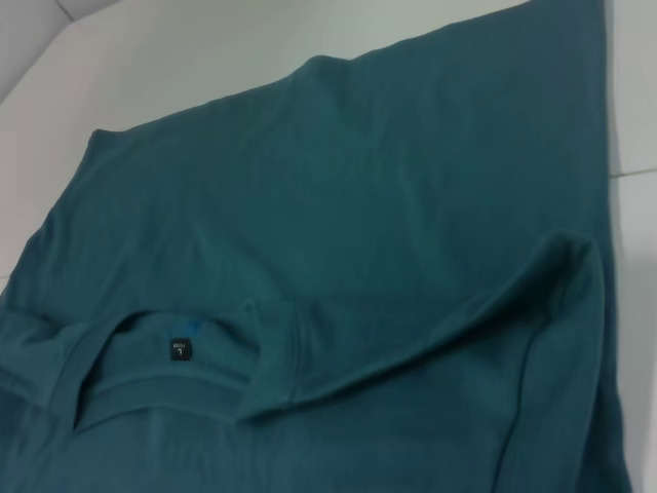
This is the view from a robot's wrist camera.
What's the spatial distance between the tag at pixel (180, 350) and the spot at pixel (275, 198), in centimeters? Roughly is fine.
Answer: 14 cm
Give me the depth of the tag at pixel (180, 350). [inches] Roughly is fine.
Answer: 16 in
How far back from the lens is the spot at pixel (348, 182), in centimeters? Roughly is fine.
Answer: 45 cm
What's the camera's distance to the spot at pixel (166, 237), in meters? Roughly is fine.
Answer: 0.52 m
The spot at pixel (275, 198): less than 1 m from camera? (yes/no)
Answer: yes
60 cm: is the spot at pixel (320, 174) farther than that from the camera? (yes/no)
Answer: no
